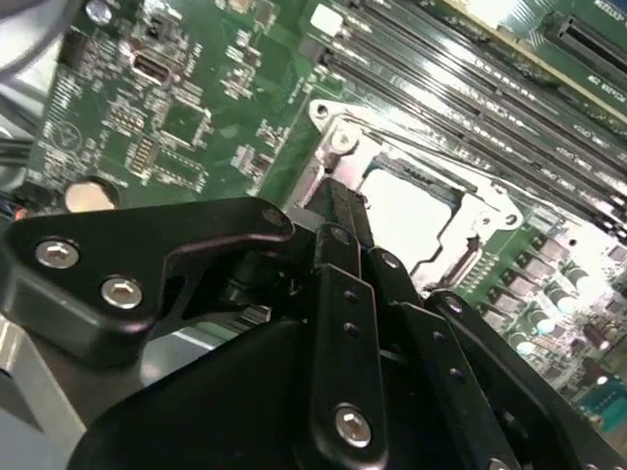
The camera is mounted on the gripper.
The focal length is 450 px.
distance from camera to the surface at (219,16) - 163 mm
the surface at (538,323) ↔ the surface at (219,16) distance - 192 mm
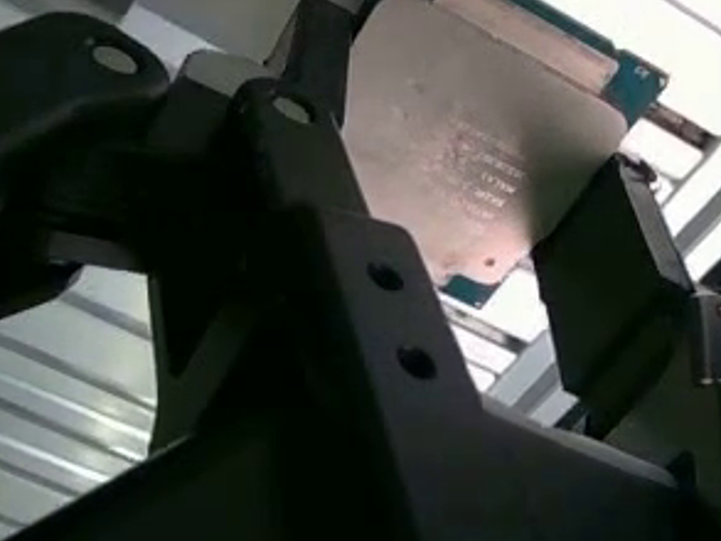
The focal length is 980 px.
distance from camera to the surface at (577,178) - 148 mm
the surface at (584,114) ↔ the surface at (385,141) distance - 30 mm
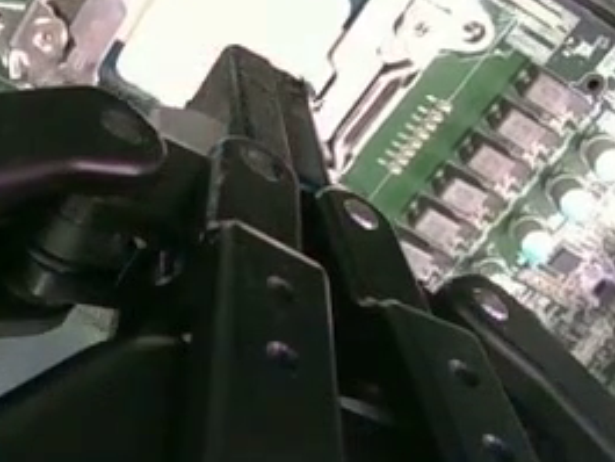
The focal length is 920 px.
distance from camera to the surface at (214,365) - 79 mm
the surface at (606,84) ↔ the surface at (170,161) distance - 141 mm
